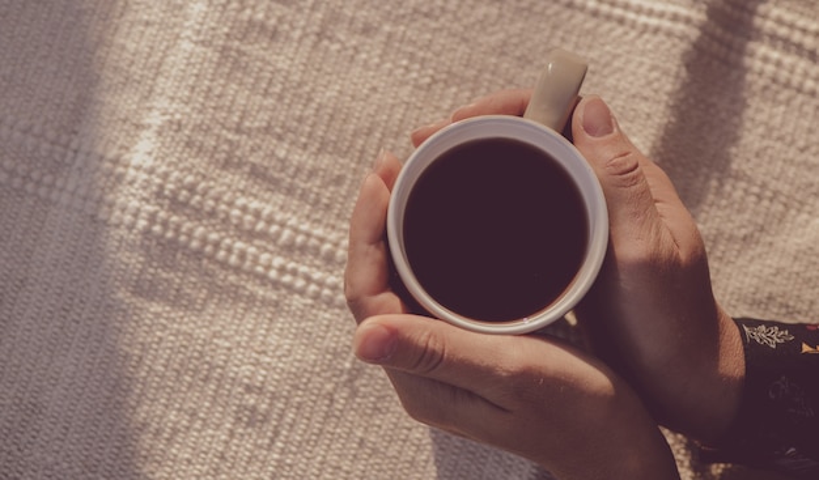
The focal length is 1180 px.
The length of the white ceramic mug at column 542, row 139 is what? Report lengths in mm.
Answer: 98 mm end to end.
Tell me the distance between the mug handle at column 556, row 89 and the white ceramic mug at column 542, row 139. Report lengths in mm.
Answer: It comes to 17 mm.
How far away from the viewer does the mug handle at column 556, row 89 sit? Report lengths in mm.
Answer: Somewhere near 395 mm.
width check, the mug handle at column 556, row 89 vs 35 mm: is it wider
Reply YES or NO.
Answer: NO
Any idea how wide the white ceramic mug at column 542, row 139 is? Report lengths in mm.
Answer: Close to 69 mm.
